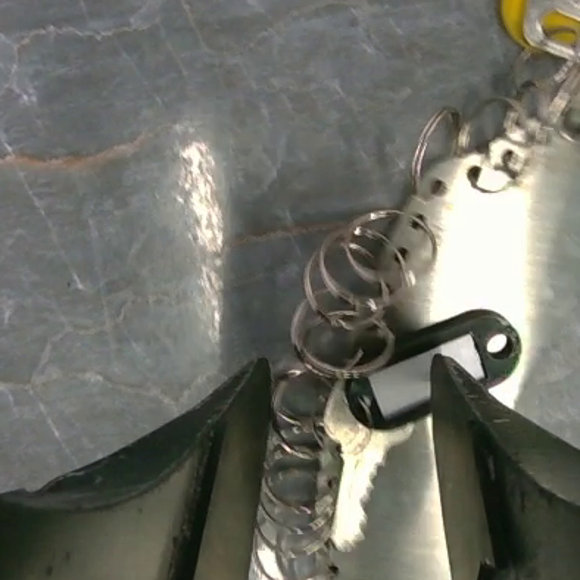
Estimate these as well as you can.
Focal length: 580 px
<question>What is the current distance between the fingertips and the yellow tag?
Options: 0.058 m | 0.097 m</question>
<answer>0.097 m</answer>
